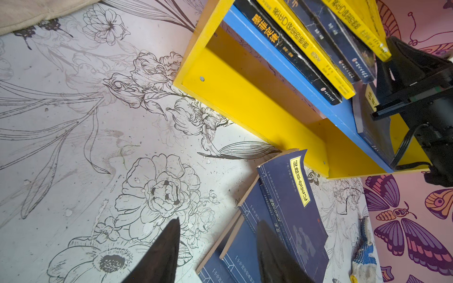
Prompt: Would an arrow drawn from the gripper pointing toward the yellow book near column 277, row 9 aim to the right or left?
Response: Right.

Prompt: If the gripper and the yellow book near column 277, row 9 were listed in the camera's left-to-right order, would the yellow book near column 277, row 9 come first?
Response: No.

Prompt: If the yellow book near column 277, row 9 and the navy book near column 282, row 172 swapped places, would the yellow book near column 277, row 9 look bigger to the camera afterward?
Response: No.

